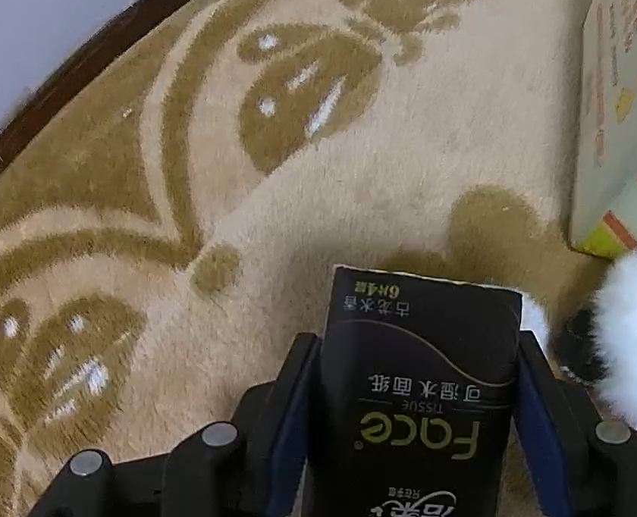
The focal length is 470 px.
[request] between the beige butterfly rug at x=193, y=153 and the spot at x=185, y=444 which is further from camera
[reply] beige butterfly rug at x=193, y=153
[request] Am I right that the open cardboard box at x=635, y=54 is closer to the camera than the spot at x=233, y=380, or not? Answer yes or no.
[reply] Yes
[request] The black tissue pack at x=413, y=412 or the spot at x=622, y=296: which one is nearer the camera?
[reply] black tissue pack at x=413, y=412
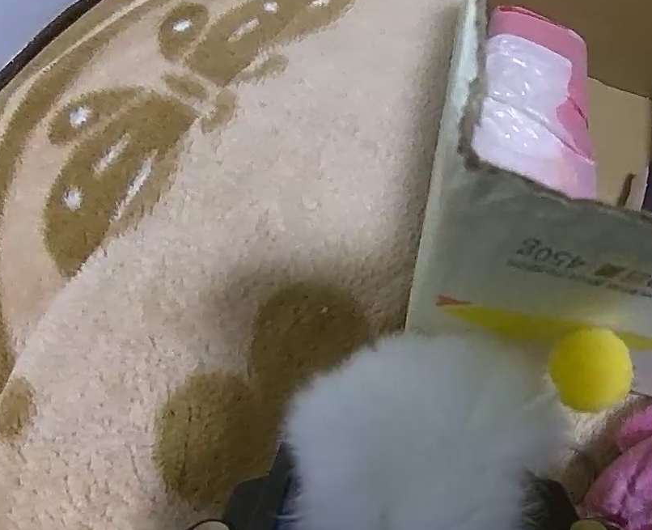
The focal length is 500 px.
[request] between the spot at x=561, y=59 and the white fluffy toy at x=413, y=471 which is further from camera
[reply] spot at x=561, y=59
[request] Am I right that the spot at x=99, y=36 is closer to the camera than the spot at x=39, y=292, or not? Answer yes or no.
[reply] No
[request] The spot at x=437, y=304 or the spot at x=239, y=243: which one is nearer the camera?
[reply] spot at x=437, y=304
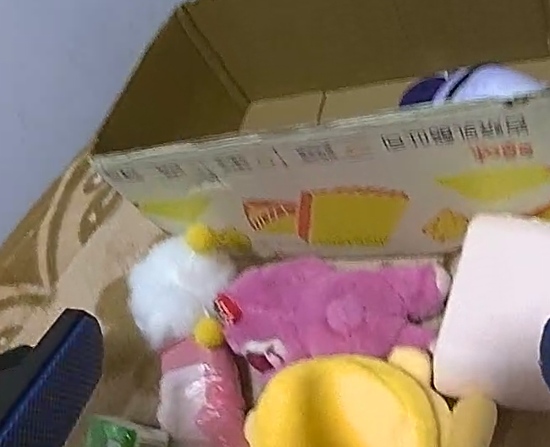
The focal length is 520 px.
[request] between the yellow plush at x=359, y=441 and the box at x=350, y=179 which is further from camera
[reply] box
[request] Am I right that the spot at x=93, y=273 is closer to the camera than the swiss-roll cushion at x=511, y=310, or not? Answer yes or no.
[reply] No
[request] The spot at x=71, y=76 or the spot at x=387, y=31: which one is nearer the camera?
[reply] spot at x=387, y=31
